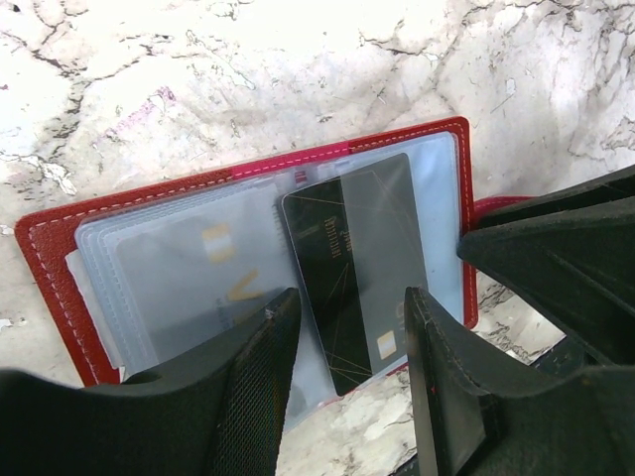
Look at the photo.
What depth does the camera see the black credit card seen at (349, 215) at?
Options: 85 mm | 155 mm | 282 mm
155 mm

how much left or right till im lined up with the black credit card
Left 1 mm.

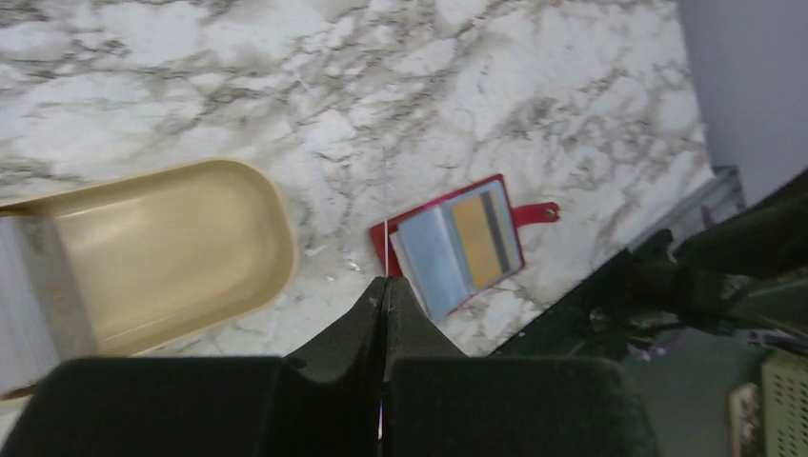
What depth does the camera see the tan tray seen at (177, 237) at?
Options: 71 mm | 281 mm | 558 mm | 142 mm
281 mm

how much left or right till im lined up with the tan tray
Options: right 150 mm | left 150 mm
left 150 mm

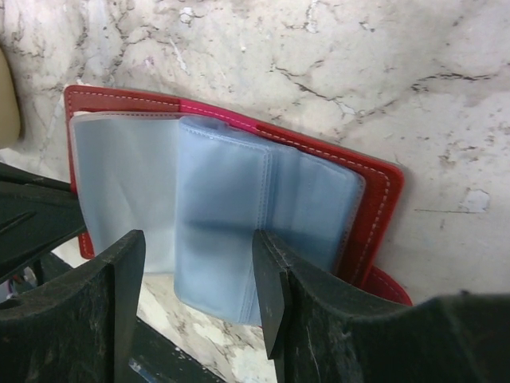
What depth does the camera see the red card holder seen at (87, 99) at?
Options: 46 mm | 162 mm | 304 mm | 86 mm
162 mm

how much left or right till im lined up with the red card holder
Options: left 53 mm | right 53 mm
left 53 mm

